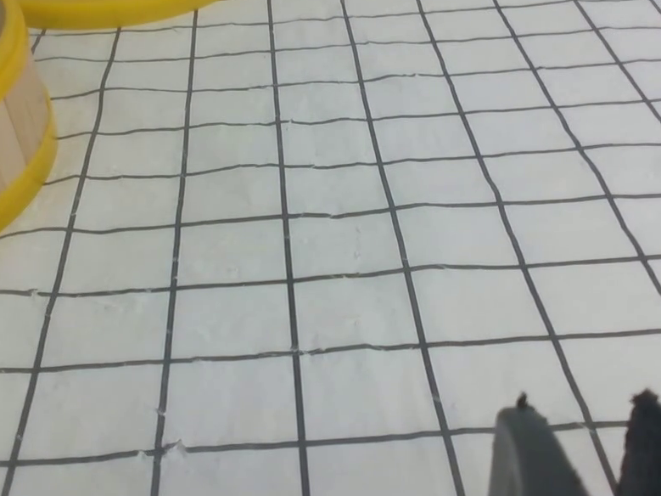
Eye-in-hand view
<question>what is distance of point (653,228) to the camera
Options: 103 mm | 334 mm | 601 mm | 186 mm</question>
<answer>334 mm</answer>
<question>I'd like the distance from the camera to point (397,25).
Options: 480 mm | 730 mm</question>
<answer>480 mm</answer>
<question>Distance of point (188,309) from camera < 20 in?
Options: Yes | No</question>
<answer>Yes</answer>
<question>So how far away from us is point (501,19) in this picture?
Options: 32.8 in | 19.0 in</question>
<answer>19.0 in</answer>
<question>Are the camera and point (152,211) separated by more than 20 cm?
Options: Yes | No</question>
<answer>Yes</answer>
